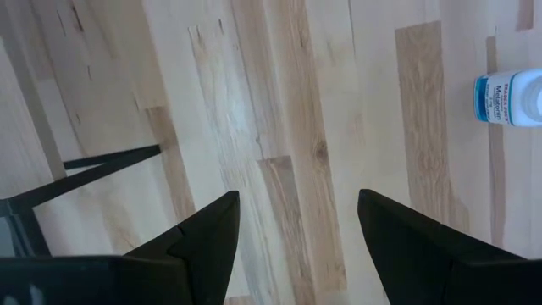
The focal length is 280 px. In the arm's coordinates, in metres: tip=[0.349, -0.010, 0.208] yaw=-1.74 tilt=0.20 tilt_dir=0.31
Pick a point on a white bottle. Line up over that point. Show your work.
White bottle: at (509, 90)
Going straight down, the gripper lands at: (299, 139)
Gap right in the image ≈ 0.187 m
Gap up in the image ≈ 0.052 m
Image right, in the arm's axes = (cos(yaw), sin(yaw)) = (cos(-1.74), sin(-1.74)) = (-0.168, -0.986)
Image up, in the arm's axes = (-sin(yaw), cos(yaw)) = (0.986, -0.168)
Move = gap right × image right + gap up × image up = 0.187 × (-0.168, -0.986) + 0.052 × (0.986, -0.168) = (0.020, -0.193) m
Target = tip + move = (0.349, -0.010) + (0.020, -0.193) = (0.369, -0.203) m
Length of the move = √(0.020² + (-0.193)²) = 0.194 m
Already lined up (within 0.02 m)? 0.194 ≥ 0.02, so no
